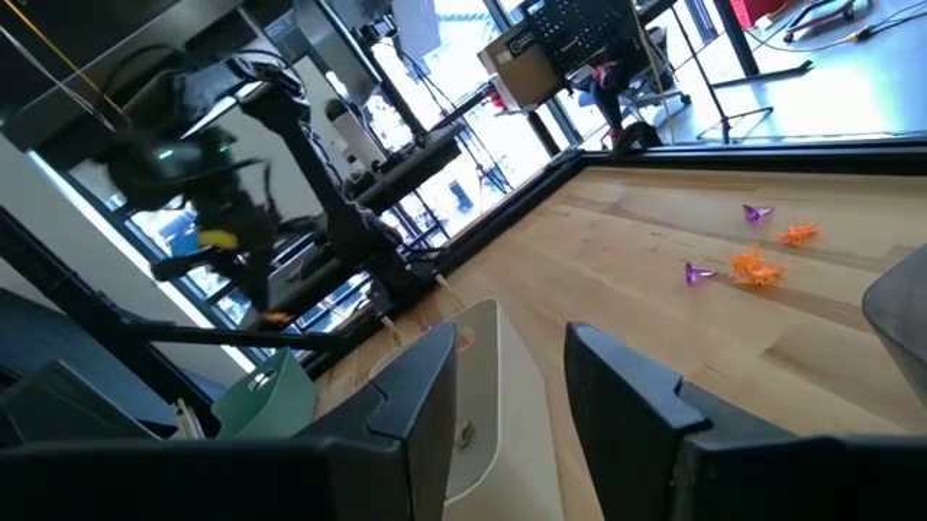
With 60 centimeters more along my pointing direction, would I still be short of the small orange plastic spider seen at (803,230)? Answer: no
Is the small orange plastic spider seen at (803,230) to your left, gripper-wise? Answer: no
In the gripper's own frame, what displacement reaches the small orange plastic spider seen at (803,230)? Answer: 23.9 centimeters to the right, 4.6 centimeters down, 24.2 centimeters forward
